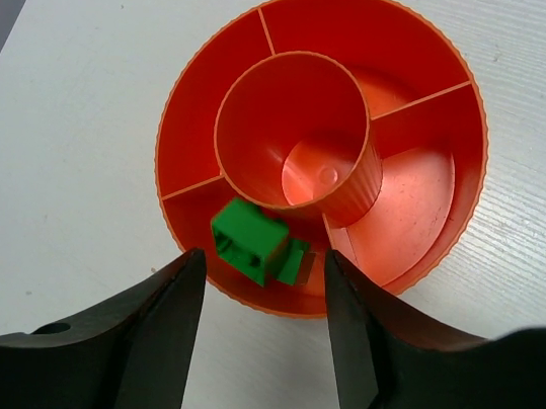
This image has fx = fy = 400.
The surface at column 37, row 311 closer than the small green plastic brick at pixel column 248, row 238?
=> No
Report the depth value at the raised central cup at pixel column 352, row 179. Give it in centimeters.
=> Approximately 15 cm
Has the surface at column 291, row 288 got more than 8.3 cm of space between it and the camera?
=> Yes
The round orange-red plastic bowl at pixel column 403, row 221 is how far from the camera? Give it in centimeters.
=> Approximately 22 cm
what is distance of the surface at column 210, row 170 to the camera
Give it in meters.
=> Approximately 0.23 m
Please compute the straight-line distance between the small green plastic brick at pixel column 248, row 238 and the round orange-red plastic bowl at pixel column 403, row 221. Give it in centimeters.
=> Approximately 10 cm
